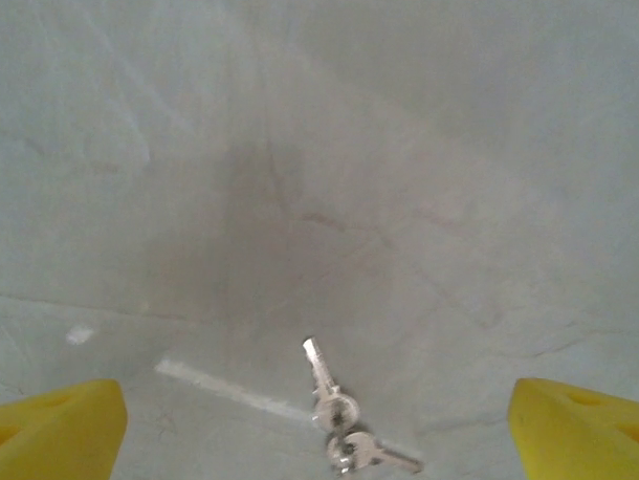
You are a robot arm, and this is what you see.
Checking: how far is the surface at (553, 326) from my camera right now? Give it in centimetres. ~16.8 centimetres.
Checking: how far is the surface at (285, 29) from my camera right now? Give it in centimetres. ~13.7 centimetres.
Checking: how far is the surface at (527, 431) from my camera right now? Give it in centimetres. ~8.7 centimetres.
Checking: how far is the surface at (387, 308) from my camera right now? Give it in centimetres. ~15.6 centimetres.
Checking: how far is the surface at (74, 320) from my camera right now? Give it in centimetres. ~14.1 centimetres.
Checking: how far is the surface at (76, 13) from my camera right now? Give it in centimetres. ~12.8 centimetres.
